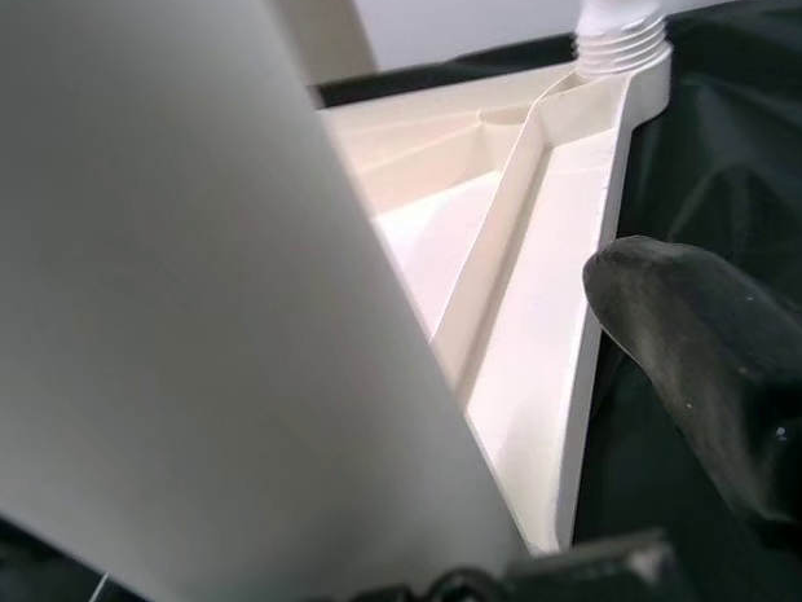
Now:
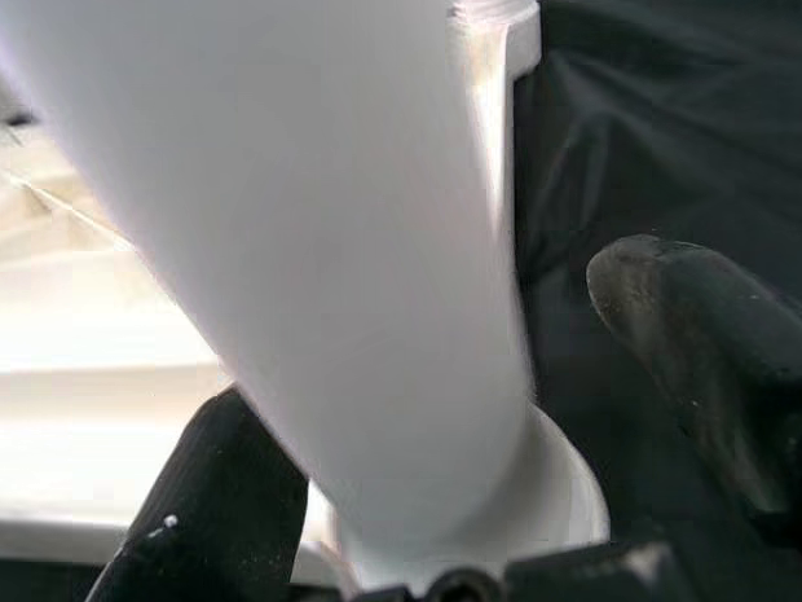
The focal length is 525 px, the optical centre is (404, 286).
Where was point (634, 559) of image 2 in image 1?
on the gripper
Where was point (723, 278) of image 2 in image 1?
on the gripper
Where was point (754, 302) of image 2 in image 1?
on the gripper
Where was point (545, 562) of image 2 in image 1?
on the gripper
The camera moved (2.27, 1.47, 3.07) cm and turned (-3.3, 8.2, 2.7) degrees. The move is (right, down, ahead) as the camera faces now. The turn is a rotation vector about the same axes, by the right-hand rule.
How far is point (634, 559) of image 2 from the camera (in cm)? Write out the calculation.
Same point in image 1: it moves with the camera, so can't triangulate
Estimated depth ≈ 5.3 cm
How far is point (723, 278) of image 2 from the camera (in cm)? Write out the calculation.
Same point in image 1: it moves with the camera, so can't triangulate
Estimated depth ≈ 7.8 cm
